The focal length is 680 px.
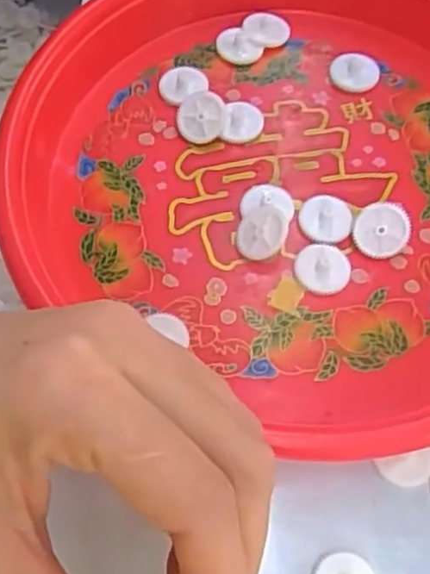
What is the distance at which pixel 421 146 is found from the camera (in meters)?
0.308

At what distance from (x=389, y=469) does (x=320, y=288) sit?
0.074 m

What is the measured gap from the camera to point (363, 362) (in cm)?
25.9

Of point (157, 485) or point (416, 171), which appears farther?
point (416, 171)

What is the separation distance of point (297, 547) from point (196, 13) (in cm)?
24.4

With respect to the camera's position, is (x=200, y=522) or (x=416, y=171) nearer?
(x=200, y=522)

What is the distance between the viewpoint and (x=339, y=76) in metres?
0.321

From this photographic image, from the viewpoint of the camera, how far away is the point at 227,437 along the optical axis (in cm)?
15.3

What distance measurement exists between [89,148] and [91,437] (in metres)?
0.191

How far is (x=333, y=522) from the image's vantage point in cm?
23.5

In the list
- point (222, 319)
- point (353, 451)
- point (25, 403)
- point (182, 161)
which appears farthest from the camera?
point (182, 161)

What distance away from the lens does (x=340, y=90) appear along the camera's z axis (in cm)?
31.9

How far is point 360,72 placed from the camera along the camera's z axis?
1.051 feet

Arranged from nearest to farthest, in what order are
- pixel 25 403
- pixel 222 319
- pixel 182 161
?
pixel 25 403
pixel 222 319
pixel 182 161

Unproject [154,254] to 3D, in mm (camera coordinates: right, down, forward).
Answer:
(-25, -13, 276)

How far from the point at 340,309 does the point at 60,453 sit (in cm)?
15.4

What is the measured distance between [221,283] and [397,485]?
3.96 inches

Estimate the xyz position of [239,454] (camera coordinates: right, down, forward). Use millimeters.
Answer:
(5, 38, 153)

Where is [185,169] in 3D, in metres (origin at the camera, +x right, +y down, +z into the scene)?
(-0.013, -0.051, 0.296)

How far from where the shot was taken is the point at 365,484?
24.1 cm

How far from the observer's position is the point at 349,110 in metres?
0.313

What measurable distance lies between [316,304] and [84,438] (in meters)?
0.150
